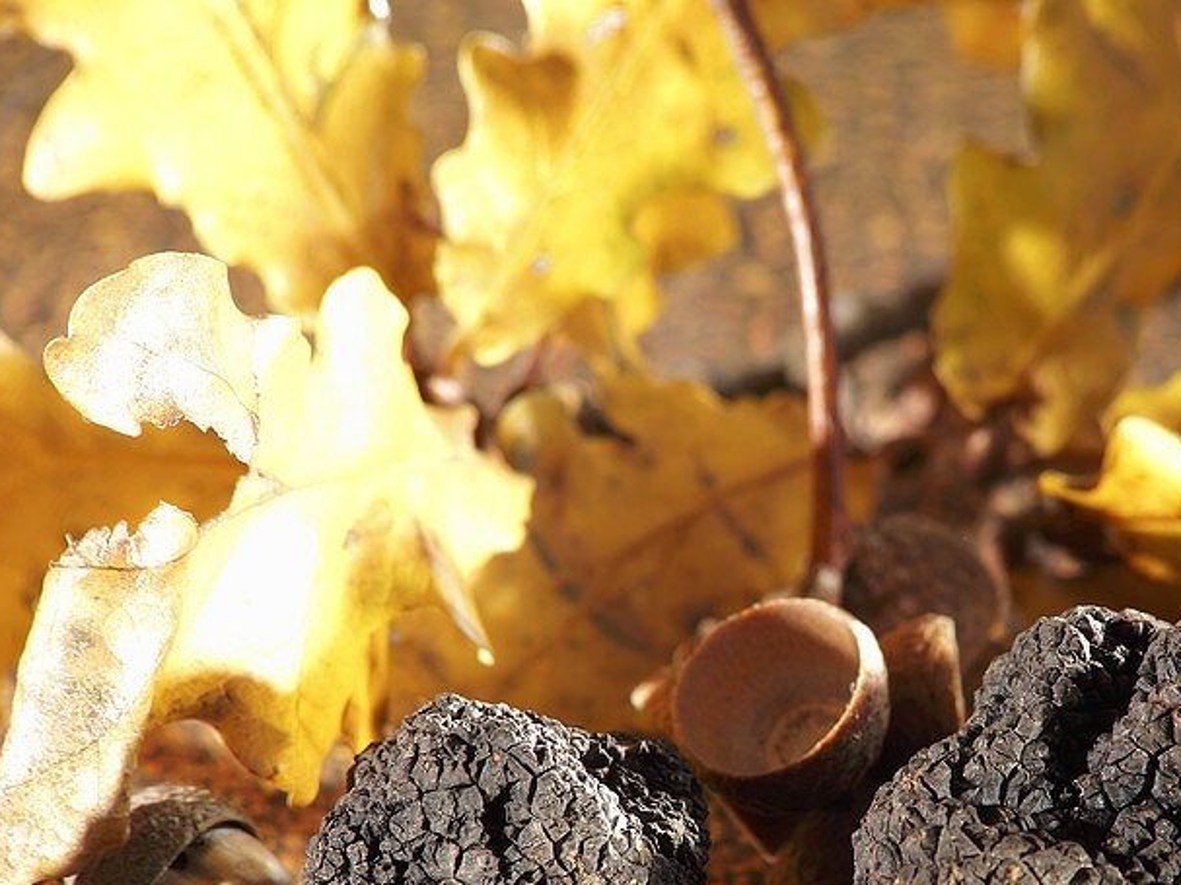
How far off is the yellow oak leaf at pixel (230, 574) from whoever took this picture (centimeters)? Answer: 26.0 cm
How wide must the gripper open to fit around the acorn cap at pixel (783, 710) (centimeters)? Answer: 1.8 cm
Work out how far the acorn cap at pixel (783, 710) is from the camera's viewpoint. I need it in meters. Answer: 0.274 m
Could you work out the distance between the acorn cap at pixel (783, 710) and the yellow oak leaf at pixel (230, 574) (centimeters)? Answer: 4.8 cm
